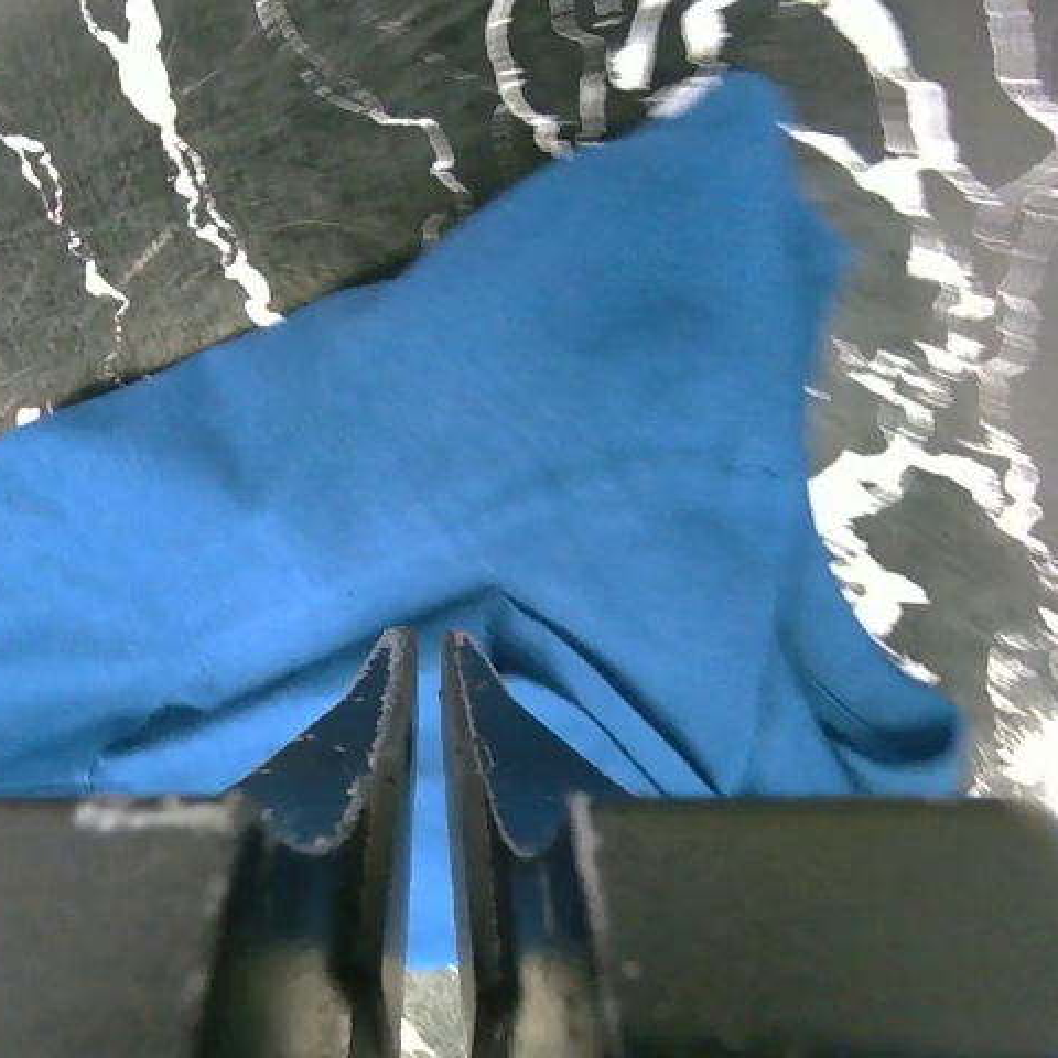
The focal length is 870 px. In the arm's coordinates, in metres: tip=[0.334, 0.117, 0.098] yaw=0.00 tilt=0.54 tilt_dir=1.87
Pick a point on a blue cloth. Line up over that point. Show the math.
Blue cloth: at (527, 441)
Going straight down, the gripper lands at: (475, 526)
Error right in the image ≈ 0.012 m
Error up in the image ≈ 0.021 m
Image right, in the arm's axes = (cos(yaw), sin(yaw)) = (cos(0.00), sin(0.00)) = (1.000, 0.000)
Image up, in the arm's axes = (-sin(yaw), cos(yaw)) = (0.000, 1.000)
Move = error right × image right + error up × image up = 0.012 × (1.000, 0.000) + 0.021 × (0.000, 1.000) = (0.012, 0.021) m
Goal = tip + move = (0.334, 0.117) + (0.012, 0.021) = (0.346, 0.138) m
Distance to move = √(0.012² + 0.021²) = 0.024 m
Already lined up (within 0.02 m)? 0.024 ≥ 0.02, so no
